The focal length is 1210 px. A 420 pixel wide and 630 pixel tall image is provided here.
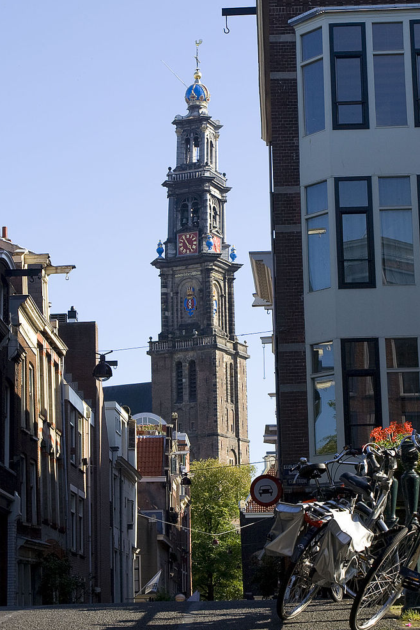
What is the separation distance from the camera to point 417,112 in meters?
26.1

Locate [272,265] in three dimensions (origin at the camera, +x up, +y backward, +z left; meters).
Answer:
(1.20, -29.36, -1.51)

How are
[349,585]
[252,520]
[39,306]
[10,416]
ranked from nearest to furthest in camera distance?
[349,585] < [10,416] < [39,306] < [252,520]

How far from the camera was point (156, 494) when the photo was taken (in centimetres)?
7385

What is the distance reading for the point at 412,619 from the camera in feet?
37.3

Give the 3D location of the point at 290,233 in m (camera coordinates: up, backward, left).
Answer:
(1.78, -26.66, -1.77)

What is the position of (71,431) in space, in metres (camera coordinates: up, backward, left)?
(-4.25, -44.20, 5.05)

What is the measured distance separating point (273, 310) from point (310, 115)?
4.76 metres

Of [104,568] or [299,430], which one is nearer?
[299,430]

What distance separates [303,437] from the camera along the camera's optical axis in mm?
25464

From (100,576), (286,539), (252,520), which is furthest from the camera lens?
(252,520)

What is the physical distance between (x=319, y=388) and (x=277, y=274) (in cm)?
286

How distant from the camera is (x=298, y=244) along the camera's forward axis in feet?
87.4

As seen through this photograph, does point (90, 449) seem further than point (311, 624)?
Yes

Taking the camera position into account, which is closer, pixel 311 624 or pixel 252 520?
pixel 311 624

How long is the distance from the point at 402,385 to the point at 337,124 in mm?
5791

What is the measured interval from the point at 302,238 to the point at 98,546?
25759mm

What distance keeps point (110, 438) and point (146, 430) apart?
23912 mm

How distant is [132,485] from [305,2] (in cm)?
3768

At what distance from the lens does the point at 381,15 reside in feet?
85.8

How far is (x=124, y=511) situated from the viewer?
57387 millimetres

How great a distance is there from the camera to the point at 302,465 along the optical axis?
11.6 metres

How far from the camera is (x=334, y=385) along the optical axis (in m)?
24.9
